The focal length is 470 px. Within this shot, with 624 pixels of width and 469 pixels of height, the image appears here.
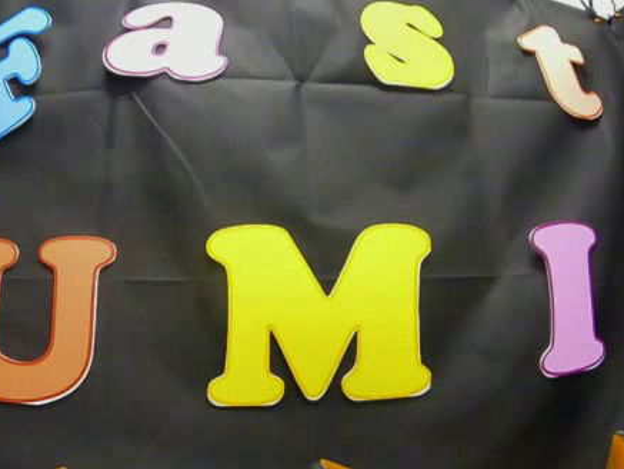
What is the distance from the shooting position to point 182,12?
2.299 feet

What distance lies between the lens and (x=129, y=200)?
1.935 feet

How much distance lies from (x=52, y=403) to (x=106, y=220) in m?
0.300

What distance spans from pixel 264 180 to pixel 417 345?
1.124 ft

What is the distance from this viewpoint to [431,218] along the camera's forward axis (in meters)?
0.675

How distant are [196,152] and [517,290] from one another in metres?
0.544

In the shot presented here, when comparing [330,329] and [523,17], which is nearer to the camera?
[330,329]

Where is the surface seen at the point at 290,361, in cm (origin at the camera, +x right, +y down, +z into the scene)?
(-2.4, 18.9, 58.0)

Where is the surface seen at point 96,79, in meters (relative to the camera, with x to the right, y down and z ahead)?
(-0.334, -0.302, 0.644)

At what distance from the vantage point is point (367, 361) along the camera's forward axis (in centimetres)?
60.5

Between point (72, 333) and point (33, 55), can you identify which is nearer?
point (72, 333)

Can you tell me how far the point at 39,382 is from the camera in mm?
489

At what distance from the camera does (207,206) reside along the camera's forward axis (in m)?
0.606

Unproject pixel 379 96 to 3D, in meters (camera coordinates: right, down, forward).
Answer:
(0.119, -0.252, 0.705)

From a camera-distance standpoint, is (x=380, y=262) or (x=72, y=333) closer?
(x=72, y=333)

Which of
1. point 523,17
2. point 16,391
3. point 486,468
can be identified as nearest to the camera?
point 16,391

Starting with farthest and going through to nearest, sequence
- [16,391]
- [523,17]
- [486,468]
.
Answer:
[523,17], [486,468], [16,391]

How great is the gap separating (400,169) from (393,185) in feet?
0.107

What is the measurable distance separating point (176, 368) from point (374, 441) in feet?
1.014

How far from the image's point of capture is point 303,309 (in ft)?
1.964

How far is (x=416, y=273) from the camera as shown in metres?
0.649

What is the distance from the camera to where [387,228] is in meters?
0.651

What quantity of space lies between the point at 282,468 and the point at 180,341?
250 millimetres
